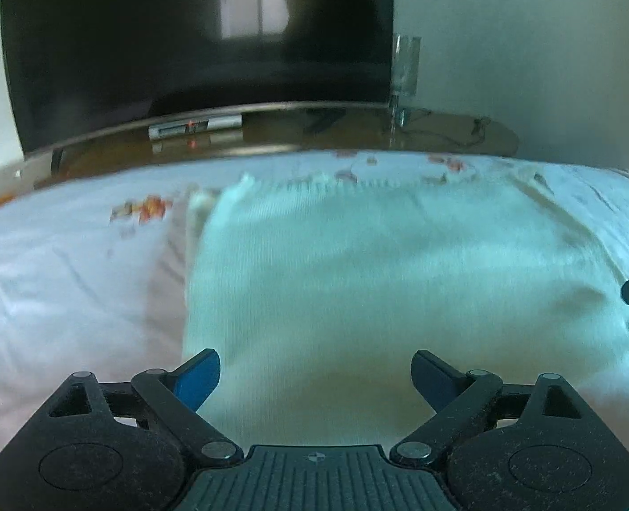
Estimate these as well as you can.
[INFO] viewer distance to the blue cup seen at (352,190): No blue cup in this image
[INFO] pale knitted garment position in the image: (361,269)
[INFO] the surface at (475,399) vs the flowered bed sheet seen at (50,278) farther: The flowered bed sheet seen at (50,278)
